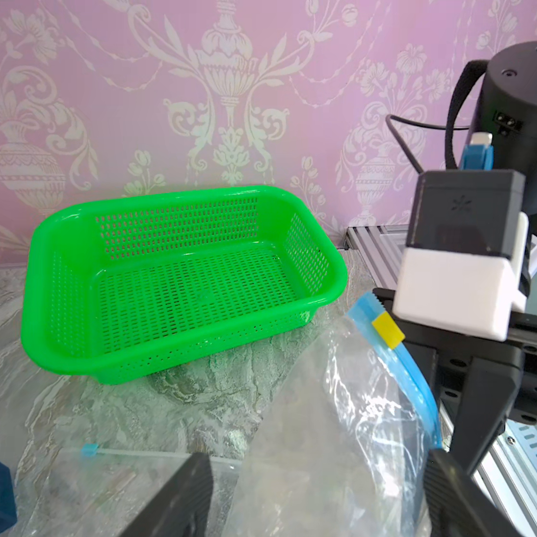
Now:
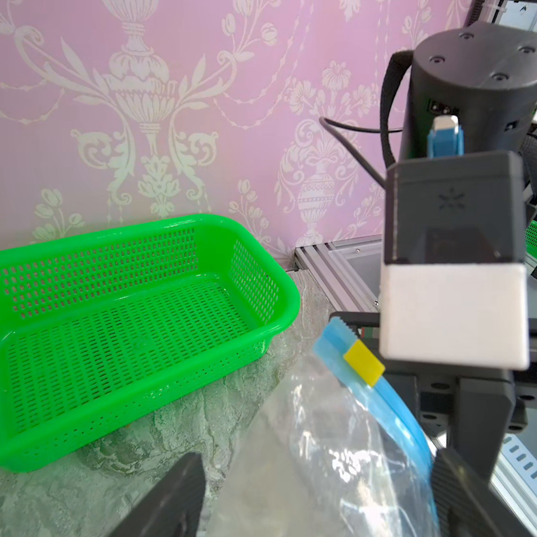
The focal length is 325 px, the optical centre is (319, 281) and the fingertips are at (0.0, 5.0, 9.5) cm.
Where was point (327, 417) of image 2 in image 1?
[353, 368]
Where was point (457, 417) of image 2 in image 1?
[464, 390]
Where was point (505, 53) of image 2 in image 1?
out of view
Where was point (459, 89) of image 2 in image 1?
[525, 105]
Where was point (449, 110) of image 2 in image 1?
[513, 122]
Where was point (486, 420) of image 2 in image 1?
[489, 396]
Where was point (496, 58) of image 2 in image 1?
out of view
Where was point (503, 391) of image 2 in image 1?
[510, 374]
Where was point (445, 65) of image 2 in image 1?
[515, 79]
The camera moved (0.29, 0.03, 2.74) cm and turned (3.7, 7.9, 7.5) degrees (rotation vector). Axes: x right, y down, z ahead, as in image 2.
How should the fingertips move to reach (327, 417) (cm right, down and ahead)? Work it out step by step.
In image 1: (353, 368)
Lens distortion: small
With the camera's turn undone = (353, 368) rotated by (-3.7, -7.9, -7.5) degrees = (321, 388)
Shift in y = 388 − 417 = -29 px
Pixels from centre = 388 − 281 = 107 px
Depth = (focal length × move down − pixels from centre × move ahead) / shift = (325 × 0.03 − 107 × 2.74) / (-29) = (9.75 − 293.18) / (-29) = -283.43 / (-29) = 9.8 cm
Right of the camera ≈ 0.2 cm
Down from the camera ≈ 3.8 cm
Offset = (right, down, depth) − fingertips = (0.2, 3.8, 9.8) − (0.0, 5.0, 9.5) = (0.2, -1.2, 0.3) cm
If I closed now, would that point be between the fingertips? maybe
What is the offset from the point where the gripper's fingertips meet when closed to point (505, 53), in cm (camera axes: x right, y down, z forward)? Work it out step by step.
In image 1: out of view, so can't triangulate
Estimated depth ≈ 14.2 cm
Right of the camera ≈ 8.2 cm
Down from the camera ≈ -9.3 cm
Offset = (right, down, depth) − fingertips = (8.2, -9.3, 14.2) − (0.0, 5.0, 9.5) = (8.2, -14.3, 4.7) cm
If I closed now, would that point be between the fingertips? no
